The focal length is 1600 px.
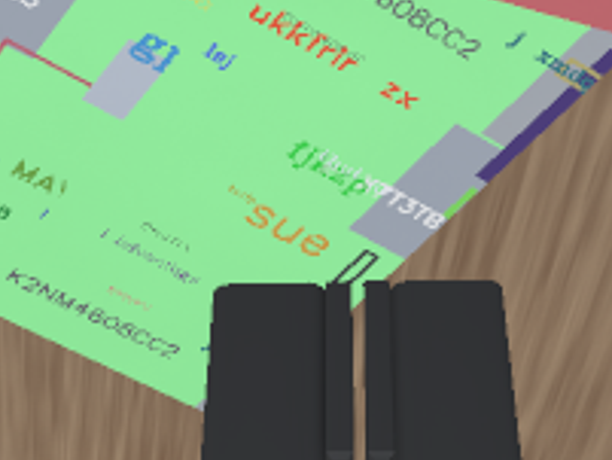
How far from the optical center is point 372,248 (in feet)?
0.899

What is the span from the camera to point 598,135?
284 millimetres

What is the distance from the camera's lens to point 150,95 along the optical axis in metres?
0.253

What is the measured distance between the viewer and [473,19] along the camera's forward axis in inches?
9.41

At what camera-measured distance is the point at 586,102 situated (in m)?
0.279
